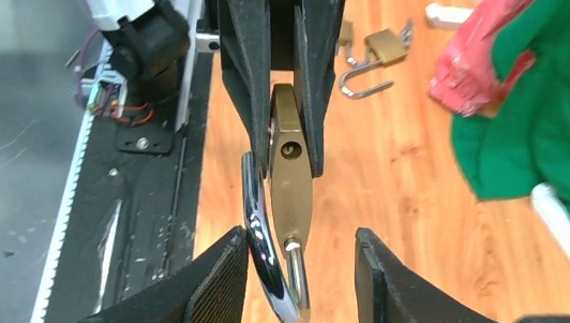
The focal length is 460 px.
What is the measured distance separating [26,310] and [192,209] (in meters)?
0.204

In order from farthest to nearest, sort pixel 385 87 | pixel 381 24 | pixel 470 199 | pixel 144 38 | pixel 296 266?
pixel 381 24 → pixel 385 87 → pixel 470 199 → pixel 144 38 → pixel 296 266

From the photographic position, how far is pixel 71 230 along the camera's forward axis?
0.551 m

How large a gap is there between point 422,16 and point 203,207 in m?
0.488

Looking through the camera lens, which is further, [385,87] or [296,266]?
[385,87]

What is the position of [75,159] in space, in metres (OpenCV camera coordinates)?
(-0.260, -0.002, 0.595)

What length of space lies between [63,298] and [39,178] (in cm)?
15.5

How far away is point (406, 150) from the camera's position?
25.15 inches

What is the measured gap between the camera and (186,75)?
67.2cm

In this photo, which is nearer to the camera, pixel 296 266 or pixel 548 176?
pixel 296 266

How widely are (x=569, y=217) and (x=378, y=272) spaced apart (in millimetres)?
599

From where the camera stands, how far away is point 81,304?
512 millimetres

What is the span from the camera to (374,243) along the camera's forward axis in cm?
12.5

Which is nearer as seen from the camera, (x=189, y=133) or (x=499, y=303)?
(x=499, y=303)

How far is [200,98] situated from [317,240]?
261mm

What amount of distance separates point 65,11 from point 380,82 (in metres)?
0.479

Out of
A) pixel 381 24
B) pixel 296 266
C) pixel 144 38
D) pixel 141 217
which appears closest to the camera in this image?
pixel 296 266

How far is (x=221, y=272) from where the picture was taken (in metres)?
0.106

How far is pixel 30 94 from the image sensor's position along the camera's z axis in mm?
638

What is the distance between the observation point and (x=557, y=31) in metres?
0.469

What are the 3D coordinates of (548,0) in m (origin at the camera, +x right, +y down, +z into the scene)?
(0.262, -0.160, 0.443)

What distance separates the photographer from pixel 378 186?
0.610m

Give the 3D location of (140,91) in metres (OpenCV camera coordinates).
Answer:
(-0.181, -0.088, 0.602)
